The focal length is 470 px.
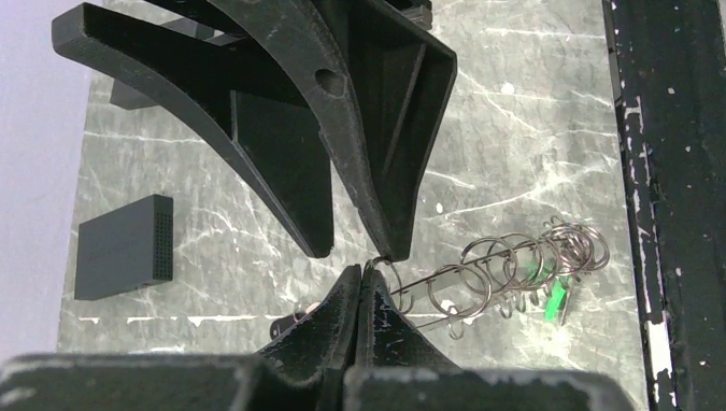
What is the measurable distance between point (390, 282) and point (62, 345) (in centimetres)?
50.9

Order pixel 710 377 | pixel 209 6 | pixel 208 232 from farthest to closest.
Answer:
pixel 208 232, pixel 710 377, pixel 209 6

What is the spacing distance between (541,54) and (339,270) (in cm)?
24.1

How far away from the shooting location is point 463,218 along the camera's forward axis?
1.175 feet

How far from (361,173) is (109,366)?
0.395 ft

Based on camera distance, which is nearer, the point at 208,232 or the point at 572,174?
the point at 572,174

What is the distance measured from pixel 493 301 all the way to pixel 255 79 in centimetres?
23.8

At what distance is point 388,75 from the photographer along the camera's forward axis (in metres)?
0.161

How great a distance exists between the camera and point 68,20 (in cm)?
13.5

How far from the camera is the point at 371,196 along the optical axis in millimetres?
157

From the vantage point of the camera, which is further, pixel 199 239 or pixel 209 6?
pixel 199 239

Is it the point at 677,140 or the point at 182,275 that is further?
the point at 182,275

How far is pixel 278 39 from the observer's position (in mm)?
120

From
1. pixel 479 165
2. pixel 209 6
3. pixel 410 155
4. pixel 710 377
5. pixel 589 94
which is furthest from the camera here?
pixel 479 165

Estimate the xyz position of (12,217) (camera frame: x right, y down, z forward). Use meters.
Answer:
(-0.461, 0.017, 0.627)

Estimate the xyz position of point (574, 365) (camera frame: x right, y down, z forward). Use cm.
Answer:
(14.0, 10.5, 29.4)

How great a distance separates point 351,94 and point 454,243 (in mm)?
244

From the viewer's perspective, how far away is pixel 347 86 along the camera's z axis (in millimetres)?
131

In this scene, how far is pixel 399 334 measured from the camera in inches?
3.55

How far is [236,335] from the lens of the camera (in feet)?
1.518

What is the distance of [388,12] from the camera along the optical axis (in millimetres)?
137

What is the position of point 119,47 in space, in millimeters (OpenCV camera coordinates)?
(-70, -45, 138)

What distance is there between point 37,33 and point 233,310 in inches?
20.77
